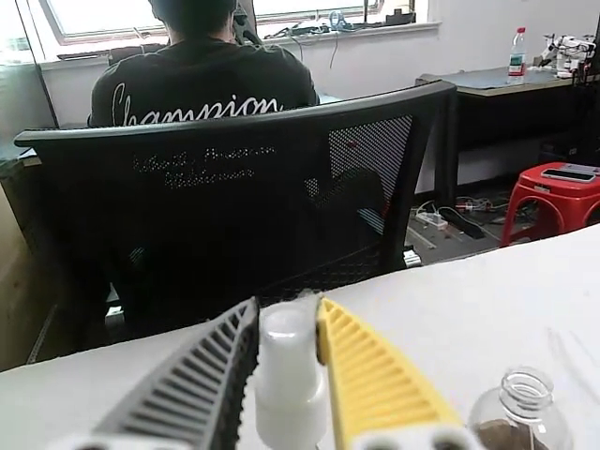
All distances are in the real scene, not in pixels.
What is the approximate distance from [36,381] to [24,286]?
3.319 feet

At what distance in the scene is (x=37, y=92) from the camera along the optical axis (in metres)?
1.68

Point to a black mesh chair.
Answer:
(245, 206)

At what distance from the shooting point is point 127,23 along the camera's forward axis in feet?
6.17

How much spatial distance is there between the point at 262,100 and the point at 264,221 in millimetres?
318

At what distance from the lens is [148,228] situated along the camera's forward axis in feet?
1.57

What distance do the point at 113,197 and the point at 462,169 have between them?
6.711ft

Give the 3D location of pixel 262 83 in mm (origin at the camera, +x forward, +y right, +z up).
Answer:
(738, -49, 236)

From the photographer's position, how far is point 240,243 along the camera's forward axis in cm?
50.9

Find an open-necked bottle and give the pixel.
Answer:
(521, 412)

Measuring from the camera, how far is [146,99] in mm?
708

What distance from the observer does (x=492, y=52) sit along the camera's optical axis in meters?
2.15

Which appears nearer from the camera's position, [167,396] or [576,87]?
[167,396]

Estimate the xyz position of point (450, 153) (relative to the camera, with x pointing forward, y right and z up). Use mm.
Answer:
(1979, 737, 311)

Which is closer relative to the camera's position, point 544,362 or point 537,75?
point 544,362

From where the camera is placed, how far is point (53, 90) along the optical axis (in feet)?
5.92

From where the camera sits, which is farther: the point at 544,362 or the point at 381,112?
the point at 381,112

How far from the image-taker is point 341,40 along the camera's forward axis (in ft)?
6.45

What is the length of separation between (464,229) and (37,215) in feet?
5.59
